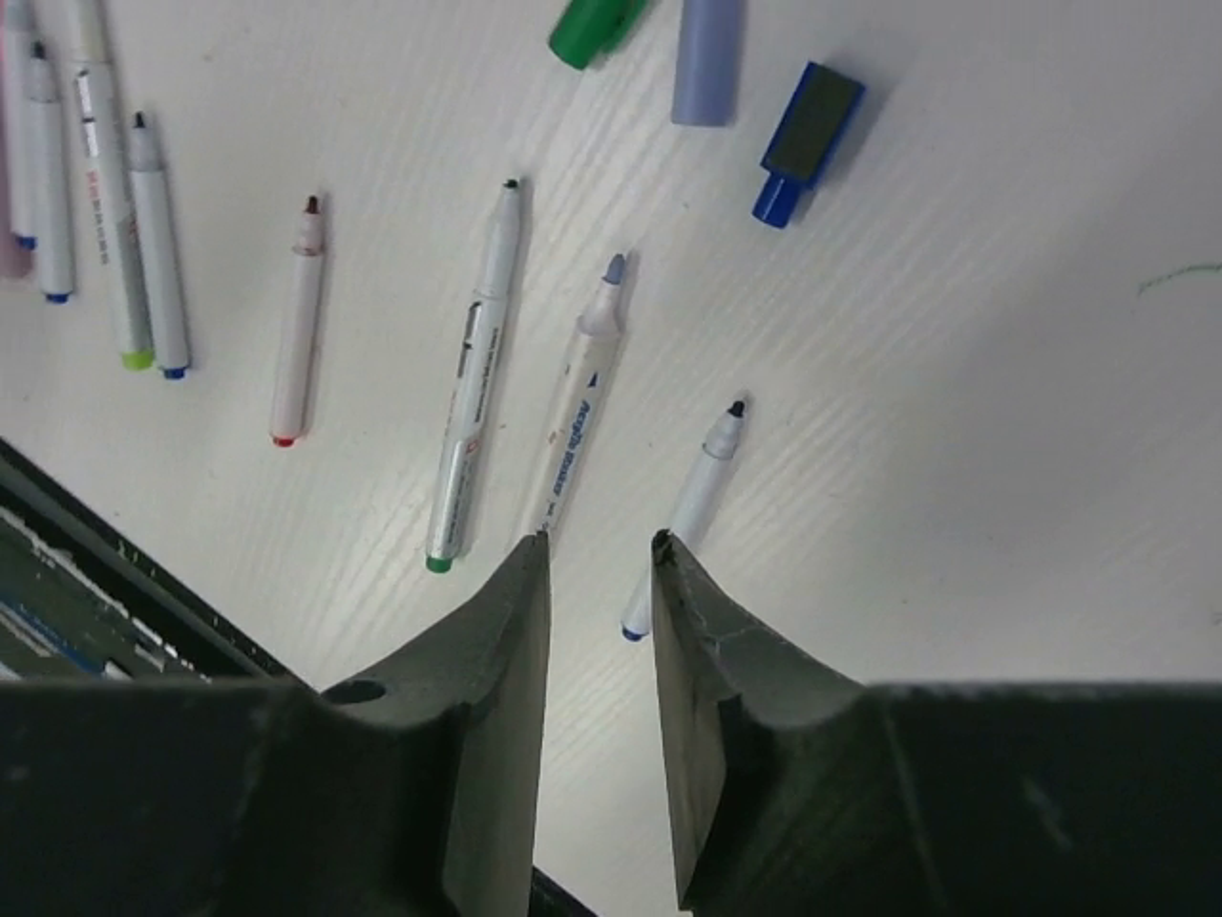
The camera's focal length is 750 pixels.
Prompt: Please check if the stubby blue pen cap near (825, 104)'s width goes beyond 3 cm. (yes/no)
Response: No.

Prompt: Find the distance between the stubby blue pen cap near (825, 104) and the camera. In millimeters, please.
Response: Around 152 mm.

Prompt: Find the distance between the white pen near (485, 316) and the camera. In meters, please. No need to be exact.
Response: 0.20 m from the camera.

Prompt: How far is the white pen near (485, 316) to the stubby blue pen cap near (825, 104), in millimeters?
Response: Best guess: 100 mm.

